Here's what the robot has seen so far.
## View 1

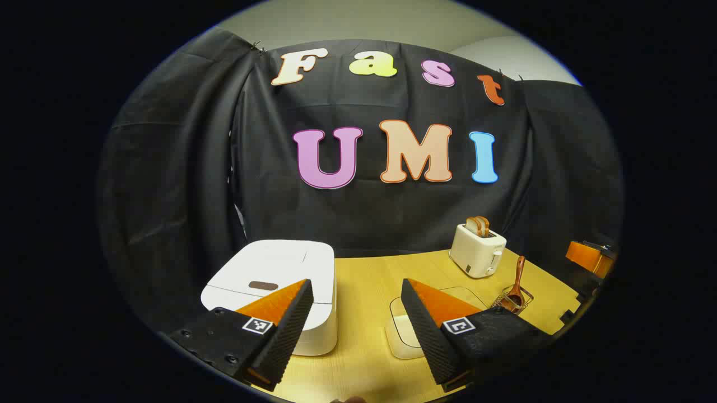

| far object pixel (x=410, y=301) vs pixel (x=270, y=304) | pixel (x=410, y=301) |
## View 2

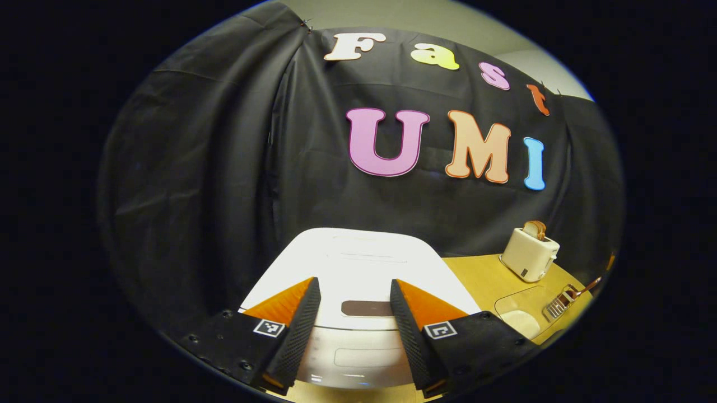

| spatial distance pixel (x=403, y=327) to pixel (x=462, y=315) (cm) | 3.9 |
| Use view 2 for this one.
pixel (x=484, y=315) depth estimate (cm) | 6.5 |
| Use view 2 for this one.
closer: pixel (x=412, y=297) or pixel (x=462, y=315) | pixel (x=462, y=315) |
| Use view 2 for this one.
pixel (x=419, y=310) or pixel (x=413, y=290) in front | pixel (x=419, y=310) |
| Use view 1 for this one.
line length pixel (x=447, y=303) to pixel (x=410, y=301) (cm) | 3.2 |
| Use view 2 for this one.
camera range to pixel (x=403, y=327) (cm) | 8.7 |
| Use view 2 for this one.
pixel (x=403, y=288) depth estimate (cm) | 12.3 |
